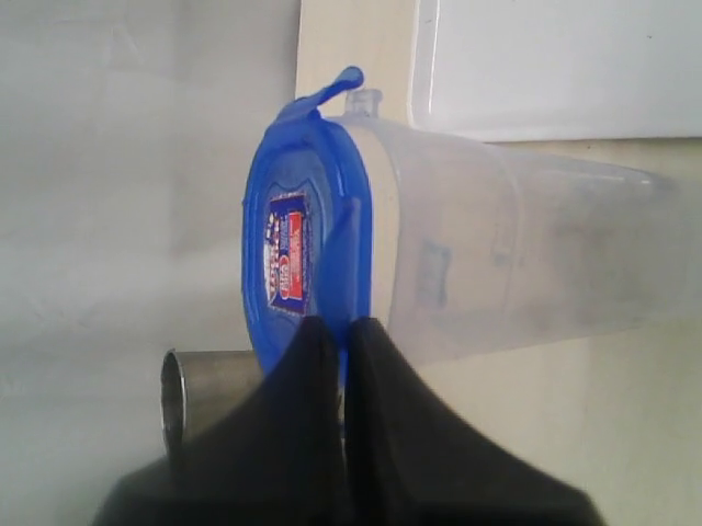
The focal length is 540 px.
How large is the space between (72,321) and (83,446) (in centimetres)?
13.0

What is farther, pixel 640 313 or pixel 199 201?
pixel 199 201

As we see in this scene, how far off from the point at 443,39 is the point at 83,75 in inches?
13.22

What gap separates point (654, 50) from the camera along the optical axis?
23.8cm

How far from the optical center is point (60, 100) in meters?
0.494

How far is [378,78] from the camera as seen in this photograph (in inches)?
17.31

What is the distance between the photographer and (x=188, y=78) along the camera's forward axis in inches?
21.34

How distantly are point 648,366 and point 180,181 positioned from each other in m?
0.451

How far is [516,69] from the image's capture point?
0.308 m

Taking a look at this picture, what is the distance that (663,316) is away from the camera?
0.236m

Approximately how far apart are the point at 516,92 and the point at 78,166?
40.1 cm

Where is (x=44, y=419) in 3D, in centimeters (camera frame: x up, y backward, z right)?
(-17.3, -52.3, -29.2)

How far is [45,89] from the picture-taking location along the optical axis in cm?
48.8

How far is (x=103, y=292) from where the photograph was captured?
533 millimetres

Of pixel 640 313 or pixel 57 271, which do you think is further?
pixel 57 271

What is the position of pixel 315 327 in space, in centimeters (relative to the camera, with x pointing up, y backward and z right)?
(-1.9, -11.7, -0.7)

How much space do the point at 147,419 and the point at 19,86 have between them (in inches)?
13.66

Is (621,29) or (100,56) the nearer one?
(621,29)

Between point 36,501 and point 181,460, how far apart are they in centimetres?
59.4

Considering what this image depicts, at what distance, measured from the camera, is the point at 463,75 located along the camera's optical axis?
1.140 ft

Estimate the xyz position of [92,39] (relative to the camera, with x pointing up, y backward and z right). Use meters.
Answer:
(0.182, -0.500, -0.235)
